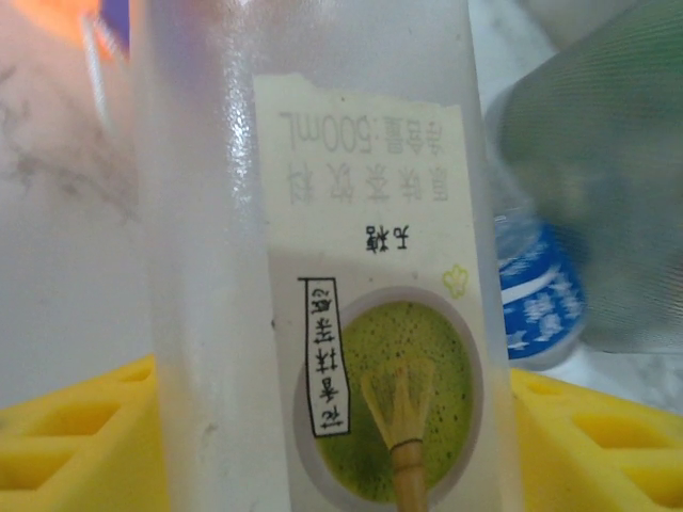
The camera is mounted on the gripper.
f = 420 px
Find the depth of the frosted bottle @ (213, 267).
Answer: 0.056 metres
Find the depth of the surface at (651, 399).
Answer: 0.340 metres
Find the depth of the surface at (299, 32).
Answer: 0.063 metres
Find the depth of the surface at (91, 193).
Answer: 0.148 metres
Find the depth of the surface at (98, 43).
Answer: 0.109 metres
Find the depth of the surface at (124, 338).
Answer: 0.144 metres
